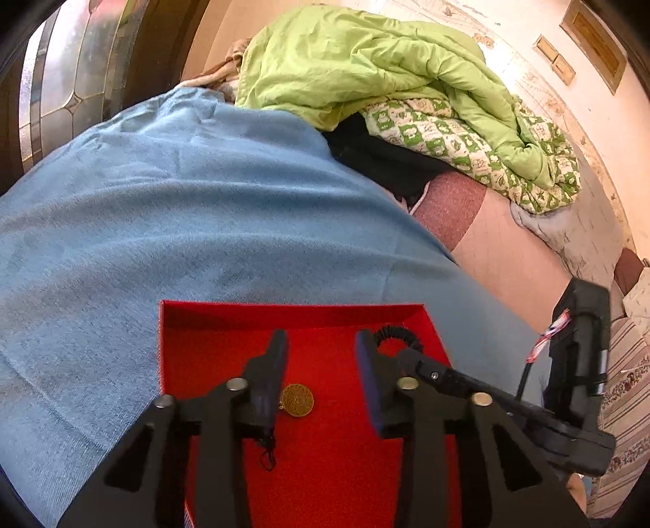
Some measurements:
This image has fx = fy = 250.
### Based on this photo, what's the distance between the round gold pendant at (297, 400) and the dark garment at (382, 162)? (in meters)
0.454

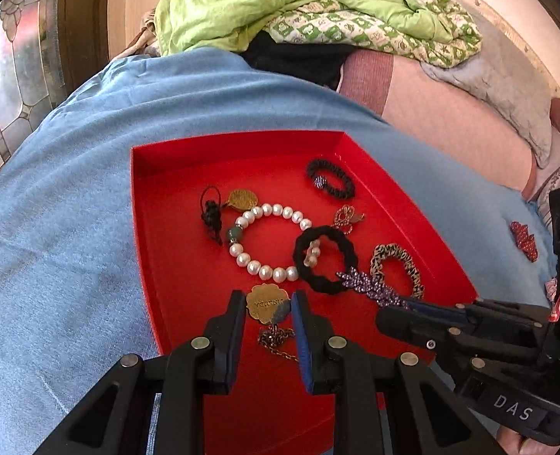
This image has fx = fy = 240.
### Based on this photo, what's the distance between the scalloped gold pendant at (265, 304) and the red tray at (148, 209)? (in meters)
0.121

